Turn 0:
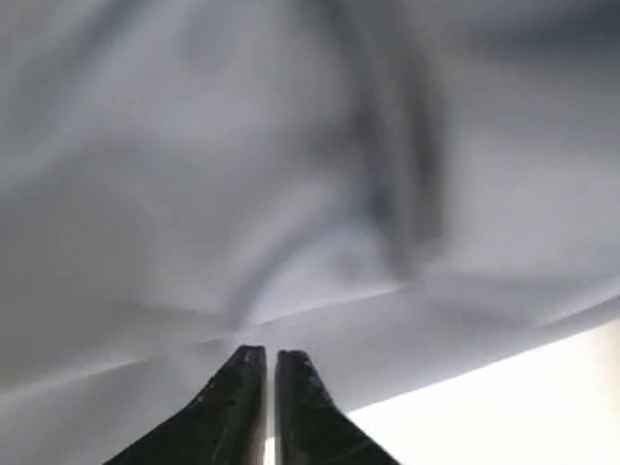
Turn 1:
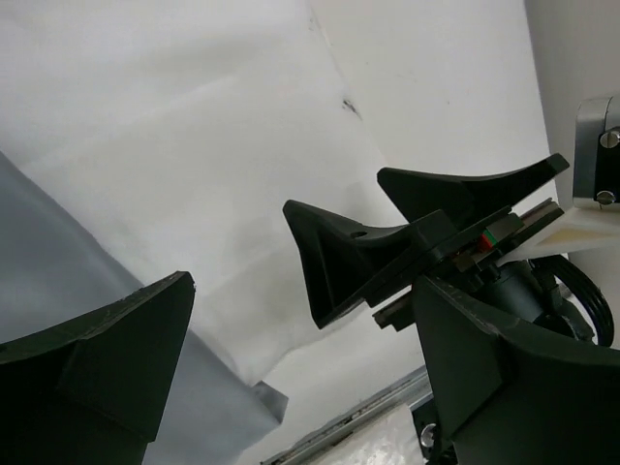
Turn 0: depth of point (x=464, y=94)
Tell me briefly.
Approximately 16.2 cm.
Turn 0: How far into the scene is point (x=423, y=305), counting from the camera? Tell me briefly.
20.1 cm.
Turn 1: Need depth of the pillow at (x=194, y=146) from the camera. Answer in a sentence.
It's about 29.5 cm away.
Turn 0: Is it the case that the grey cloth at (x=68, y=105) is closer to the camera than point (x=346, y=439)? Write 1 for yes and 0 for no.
0
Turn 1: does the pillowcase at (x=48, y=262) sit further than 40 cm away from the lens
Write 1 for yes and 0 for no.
0
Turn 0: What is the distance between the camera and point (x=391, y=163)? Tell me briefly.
About 17.9 cm.
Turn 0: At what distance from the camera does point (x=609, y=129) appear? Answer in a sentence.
That's 16.2 cm.
